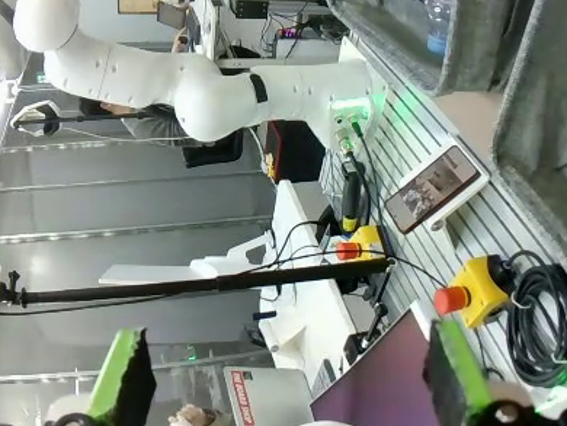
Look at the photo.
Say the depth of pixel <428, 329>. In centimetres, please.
80.7 cm
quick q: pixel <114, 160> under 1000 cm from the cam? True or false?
true
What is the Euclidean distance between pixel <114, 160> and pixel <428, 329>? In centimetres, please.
394.1 cm
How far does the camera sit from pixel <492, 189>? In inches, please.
28.0 in
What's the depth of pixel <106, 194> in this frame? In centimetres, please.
404.8 cm
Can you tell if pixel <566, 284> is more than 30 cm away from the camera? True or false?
true
